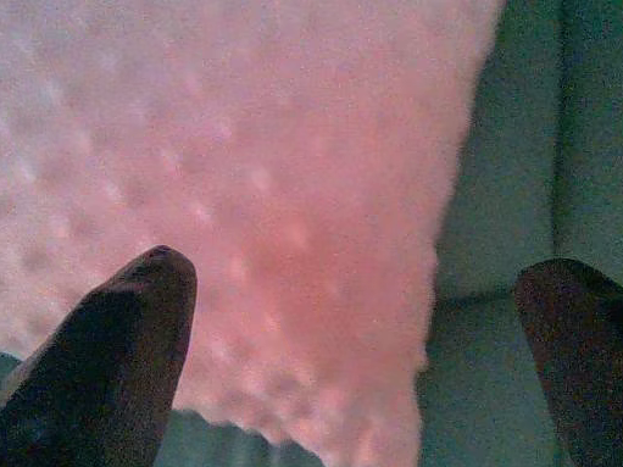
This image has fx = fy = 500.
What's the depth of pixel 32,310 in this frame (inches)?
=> Pixel 32,310 sits about 5.4 in away.
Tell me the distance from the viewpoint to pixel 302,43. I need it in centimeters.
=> Approximately 14.4 cm.
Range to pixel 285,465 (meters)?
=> Somewhere near 0.195 m.
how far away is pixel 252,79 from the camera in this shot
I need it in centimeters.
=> I'd estimate 13.9 cm.
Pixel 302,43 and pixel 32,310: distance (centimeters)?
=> approx 10.7 cm
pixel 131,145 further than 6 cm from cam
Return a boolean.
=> true
